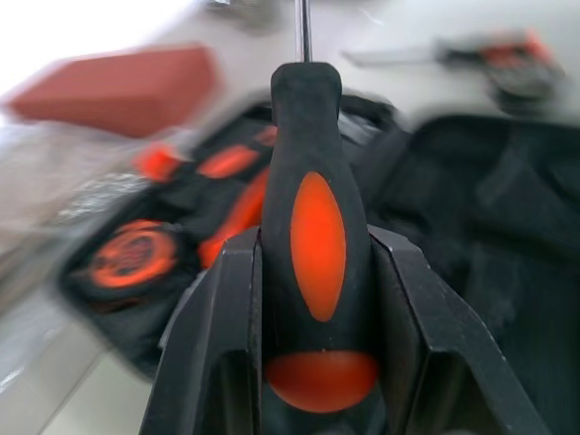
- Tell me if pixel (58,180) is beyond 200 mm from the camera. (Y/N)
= Y
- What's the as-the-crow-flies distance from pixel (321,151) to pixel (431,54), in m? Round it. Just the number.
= 0.39
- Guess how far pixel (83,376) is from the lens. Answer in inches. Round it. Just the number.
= 8
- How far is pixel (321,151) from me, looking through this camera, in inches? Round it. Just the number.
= 3
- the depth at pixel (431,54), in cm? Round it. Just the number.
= 41
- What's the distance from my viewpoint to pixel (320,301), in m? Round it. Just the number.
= 0.07
